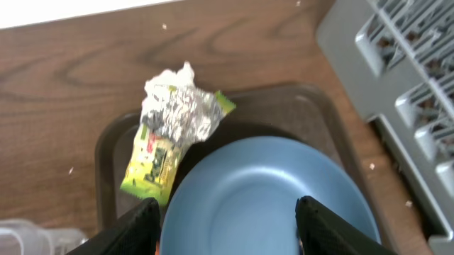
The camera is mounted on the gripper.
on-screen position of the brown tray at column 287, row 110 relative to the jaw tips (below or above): Above.
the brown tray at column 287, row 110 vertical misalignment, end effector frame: Down 43 mm.
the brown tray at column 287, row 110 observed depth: 311 mm.
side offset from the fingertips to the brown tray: Right 80 mm.
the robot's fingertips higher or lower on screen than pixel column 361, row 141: Lower.
